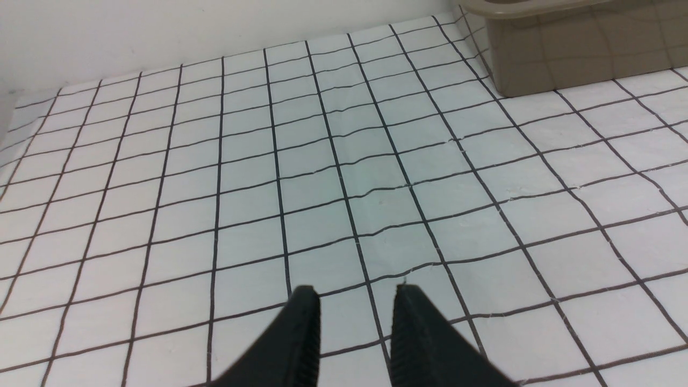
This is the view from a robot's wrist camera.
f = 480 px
Determine whether the surface at (x=378, y=314) or the surface at (x=215, y=164) is closer to the camera. -> the surface at (x=378, y=314)
Determine whether the box at (x=580, y=59) or the surface at (x=167, y=69) is closer to the camera. -> the box at (x=580, y=59)
Determine whether the surface at (x=359, y=356) or the surface at (x=170, y=85) is closer to the camera. -> the surface at (x=359, y=356)
Determine whether the surface at (x=632, y=175) or the surface at (x=272, y=16) is closer to the camera. -> the surface at (x=632, y=175)
How far is the box at (x=580, y=59) from the surface at (x=632, y=175), in millimeters? A rough figure will do. -> 110 mm
